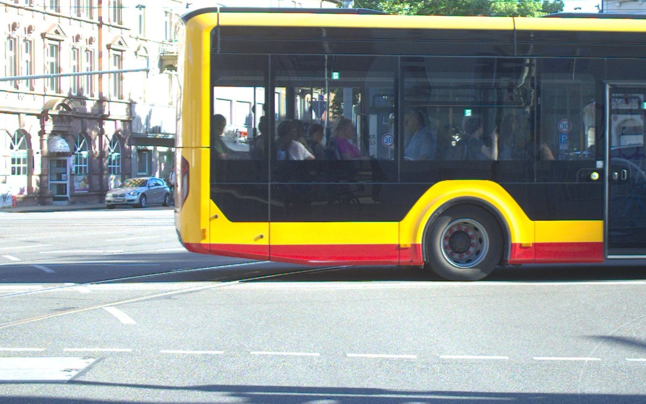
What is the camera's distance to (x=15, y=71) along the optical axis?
210ft

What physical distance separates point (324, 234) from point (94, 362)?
6899 mm

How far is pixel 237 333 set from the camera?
1215 centimetres

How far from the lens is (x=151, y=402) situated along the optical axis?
885 centimetres

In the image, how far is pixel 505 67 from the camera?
17.1 m

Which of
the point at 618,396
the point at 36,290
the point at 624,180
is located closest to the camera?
the point at 618,396

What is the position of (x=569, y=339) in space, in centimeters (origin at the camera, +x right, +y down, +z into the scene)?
(205, 113, 1205)

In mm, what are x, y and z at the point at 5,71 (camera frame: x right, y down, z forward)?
(-13797, -5623, 63280)

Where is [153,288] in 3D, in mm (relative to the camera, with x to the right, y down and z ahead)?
(-1872, 946, 16127)

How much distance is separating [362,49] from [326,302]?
3559 millimetres

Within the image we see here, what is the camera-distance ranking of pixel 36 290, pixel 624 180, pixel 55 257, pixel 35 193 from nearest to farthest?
pixel 36 290 → pixel 624 180 → pixel 55 257 → pixel 35 193

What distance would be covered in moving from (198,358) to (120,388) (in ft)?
4.99

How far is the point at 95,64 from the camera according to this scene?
71880 millimetres

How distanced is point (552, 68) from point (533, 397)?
874cm

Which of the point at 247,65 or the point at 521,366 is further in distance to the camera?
the point at 247,65

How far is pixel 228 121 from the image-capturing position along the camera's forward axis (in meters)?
18.3

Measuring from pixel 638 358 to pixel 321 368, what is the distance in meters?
2.59

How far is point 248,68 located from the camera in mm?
16818

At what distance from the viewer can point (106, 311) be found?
13.7 m

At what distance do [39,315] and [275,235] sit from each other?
4138mm

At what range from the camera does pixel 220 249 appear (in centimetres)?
1688

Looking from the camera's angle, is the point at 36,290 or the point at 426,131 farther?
the point at 426,131

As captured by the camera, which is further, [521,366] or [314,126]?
[314,126]
